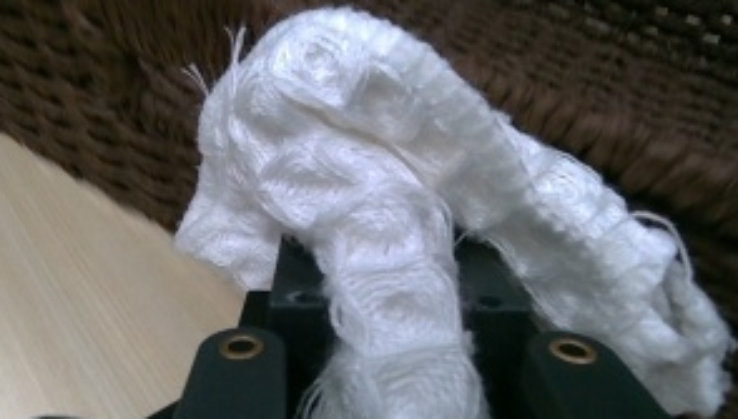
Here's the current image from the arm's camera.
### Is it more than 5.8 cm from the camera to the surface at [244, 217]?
yes

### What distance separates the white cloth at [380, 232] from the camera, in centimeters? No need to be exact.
8 cm from the camera.

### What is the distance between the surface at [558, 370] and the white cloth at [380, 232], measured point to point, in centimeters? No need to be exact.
~3 cm

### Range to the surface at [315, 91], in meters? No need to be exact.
Approximately 0.08 m.

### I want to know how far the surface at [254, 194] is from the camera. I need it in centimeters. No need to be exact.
The surface at [254, 194] sits about 9 cm away.

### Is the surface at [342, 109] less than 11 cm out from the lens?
yes

